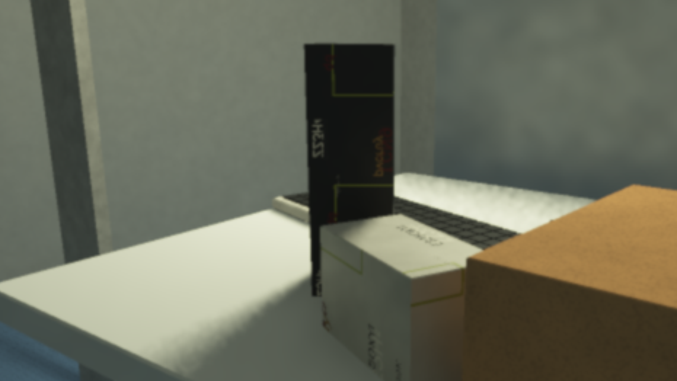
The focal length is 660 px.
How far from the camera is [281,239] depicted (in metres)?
0.698

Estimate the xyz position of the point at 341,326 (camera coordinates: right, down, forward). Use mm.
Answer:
(2, 93, 447)

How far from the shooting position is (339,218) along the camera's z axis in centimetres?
52.1

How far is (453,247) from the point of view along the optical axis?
40.5cm

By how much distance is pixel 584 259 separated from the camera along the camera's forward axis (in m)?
0.317

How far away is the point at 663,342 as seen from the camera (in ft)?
0.856

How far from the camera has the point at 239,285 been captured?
0.567 meters

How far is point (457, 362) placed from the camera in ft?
1.250

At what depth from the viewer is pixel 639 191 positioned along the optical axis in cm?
46.1

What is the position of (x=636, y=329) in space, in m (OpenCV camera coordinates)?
(0.127, 0.059, 0.268)

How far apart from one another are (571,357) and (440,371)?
0.101 m

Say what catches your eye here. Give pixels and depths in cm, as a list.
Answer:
- box [398, 301]: 37.1 cm
